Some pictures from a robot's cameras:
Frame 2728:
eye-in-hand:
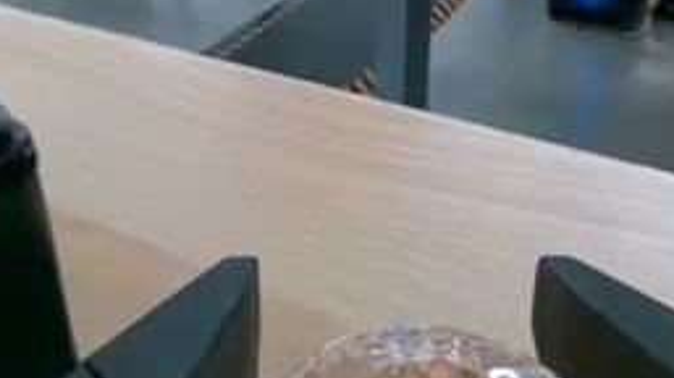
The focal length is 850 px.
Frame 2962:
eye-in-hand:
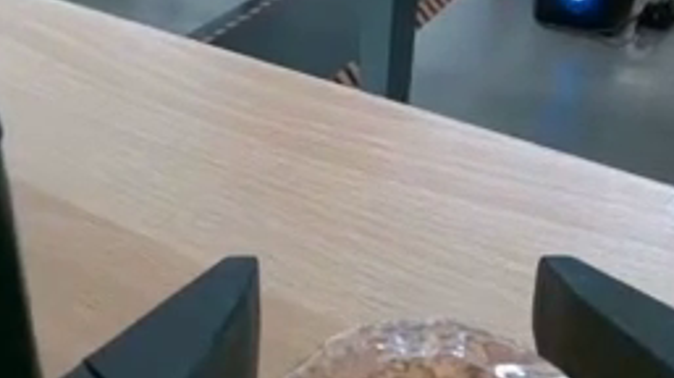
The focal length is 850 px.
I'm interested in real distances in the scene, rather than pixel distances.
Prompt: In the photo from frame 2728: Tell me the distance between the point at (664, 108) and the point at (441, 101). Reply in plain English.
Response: Straight-line distance, the point at (664, 108) to the point at (441, 101): 0.59 m.

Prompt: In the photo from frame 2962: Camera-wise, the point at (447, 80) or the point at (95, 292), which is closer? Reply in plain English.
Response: Of the two, the point at (447, 80) and the point at (95, 292), the one nearest the camera is the point at (95, 292).

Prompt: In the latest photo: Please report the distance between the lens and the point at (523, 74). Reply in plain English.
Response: Along the camera's viewing axis, the point at (523, 74) is 2.48 m out.

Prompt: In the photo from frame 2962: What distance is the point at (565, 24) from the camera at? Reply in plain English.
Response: The point at (565, 24) appears at a camera distance of 2.79 m.

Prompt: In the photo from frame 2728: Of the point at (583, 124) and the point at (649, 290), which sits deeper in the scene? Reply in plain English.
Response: Looking at the point at (583, 124) and the point at (649, 290), the one further back is the point at (583, 124).

